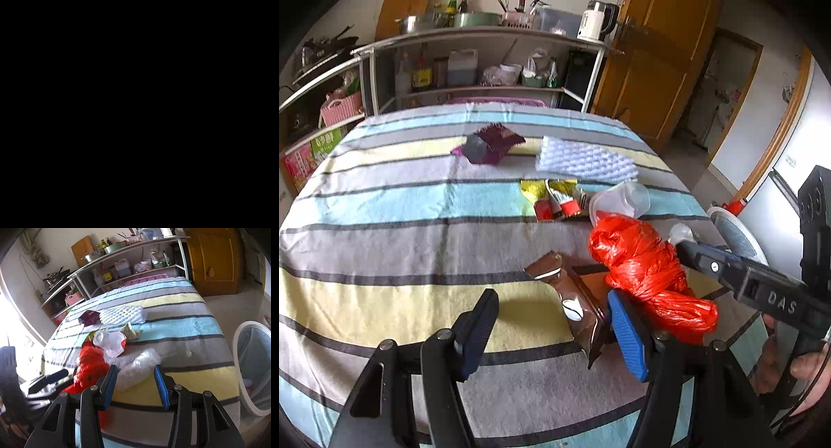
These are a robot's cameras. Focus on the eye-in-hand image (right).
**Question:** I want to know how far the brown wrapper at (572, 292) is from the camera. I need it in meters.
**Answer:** Maybe 0.119 meters.

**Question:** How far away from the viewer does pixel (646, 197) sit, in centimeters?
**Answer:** Roughly 14.7 centimeters from the viewpoint.

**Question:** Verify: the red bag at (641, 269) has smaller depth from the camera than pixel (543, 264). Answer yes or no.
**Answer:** yes

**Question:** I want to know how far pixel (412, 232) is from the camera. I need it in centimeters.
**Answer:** It's 13.8 centimeters away.

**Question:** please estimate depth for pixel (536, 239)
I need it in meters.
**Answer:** Around 0.160 meters.

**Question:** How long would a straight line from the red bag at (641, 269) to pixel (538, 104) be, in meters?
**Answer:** 1.086 meters

